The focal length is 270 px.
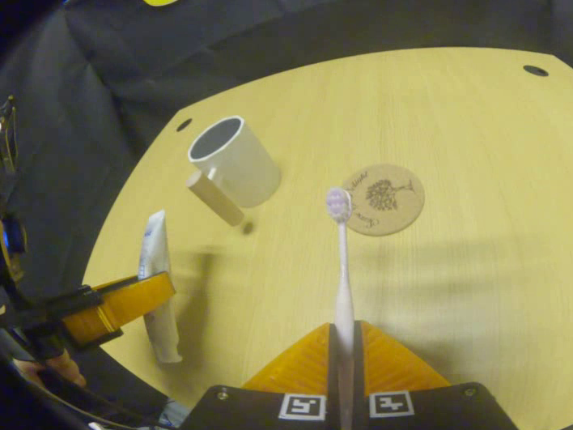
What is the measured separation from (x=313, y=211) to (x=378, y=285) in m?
0.11

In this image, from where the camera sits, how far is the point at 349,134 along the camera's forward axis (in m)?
0.31

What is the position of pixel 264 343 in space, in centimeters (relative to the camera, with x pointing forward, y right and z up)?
(20.4, -2.5, -12.7)

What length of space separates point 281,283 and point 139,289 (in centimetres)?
12.6

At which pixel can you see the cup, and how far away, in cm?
(235, 161), 24.8 cm

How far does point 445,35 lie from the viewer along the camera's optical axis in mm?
362

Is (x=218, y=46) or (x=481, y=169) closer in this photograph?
(x=481, y=169)

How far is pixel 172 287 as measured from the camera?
0.664 ft

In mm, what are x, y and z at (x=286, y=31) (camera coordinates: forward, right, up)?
(507, -35, 528)

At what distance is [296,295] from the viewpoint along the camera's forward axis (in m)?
0.22

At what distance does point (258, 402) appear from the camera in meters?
0.07

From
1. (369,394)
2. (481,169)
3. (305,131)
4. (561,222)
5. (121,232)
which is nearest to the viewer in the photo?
(369,394)

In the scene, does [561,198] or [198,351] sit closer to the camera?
[561,198]

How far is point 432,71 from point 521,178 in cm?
30.2

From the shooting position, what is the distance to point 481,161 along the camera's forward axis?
0.20 meters

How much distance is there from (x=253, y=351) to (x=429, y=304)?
0.16 m

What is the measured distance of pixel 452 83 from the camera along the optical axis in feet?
0.99

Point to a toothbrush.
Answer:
(341, 278)

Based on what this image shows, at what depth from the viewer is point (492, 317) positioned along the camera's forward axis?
0.429 feet
